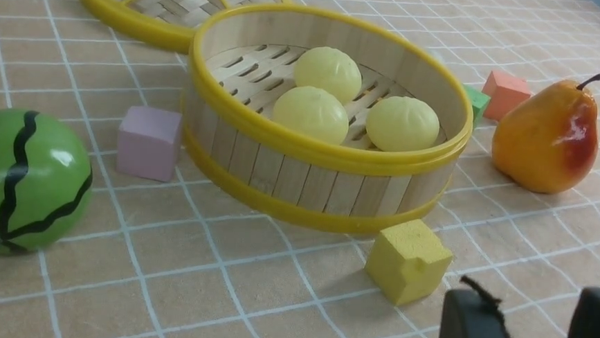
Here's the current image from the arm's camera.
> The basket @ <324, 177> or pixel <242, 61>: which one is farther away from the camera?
Pixel <242, 61>.
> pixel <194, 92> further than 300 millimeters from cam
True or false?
True.
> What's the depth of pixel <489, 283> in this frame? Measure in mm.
Roughly 430 millimeters.
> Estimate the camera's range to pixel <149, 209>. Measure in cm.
Roughly 40.0 centimeters.
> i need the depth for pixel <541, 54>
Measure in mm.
Roughly 821 millimeters.
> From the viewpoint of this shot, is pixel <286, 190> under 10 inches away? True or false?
False.
